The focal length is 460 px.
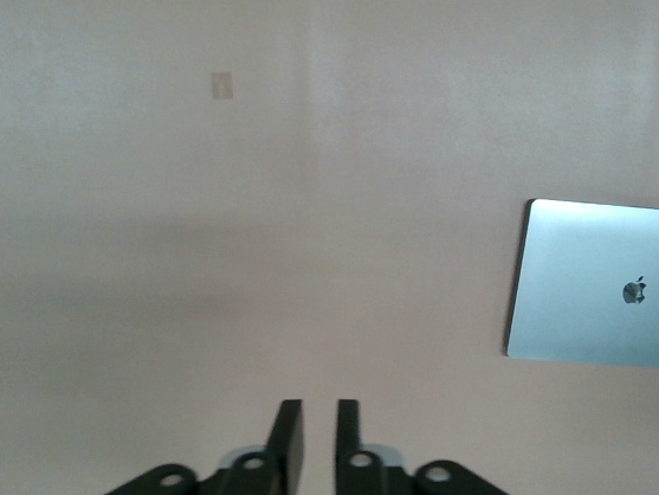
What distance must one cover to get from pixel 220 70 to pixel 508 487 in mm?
672

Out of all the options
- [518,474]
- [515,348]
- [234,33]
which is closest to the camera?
[234,33]

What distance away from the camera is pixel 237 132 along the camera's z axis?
21.51 inches

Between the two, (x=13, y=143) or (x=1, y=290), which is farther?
(x=1, y=290)

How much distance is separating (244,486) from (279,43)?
507 millimetres

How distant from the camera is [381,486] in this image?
106mm

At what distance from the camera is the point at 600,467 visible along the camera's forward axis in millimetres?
626

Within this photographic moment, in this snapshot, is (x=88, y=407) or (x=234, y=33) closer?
(x=234, y=33)

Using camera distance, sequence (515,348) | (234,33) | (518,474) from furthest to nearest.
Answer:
1. (518,474)
2. (515,348)
3. (234,33)

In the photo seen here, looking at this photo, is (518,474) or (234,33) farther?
(518,474)

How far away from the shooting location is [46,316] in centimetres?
59.7

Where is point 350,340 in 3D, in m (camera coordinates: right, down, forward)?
(0.028, 0.121, 0.595)

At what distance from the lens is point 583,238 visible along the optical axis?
1.827 feet

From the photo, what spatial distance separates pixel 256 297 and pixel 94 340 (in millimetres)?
220

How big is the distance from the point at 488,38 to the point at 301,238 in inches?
12.58

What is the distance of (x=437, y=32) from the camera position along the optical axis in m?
0.519

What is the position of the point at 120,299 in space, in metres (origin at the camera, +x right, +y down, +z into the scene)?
(-0.265, 0.065, 0.590)

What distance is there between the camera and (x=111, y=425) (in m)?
0.626

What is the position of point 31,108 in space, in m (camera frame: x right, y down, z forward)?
(-0.346, -0.162, 0.546)

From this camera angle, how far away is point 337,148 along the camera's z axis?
1.796 feet

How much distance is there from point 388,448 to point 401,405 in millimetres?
66

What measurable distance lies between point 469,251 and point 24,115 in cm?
55.5

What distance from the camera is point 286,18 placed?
20.49 inches
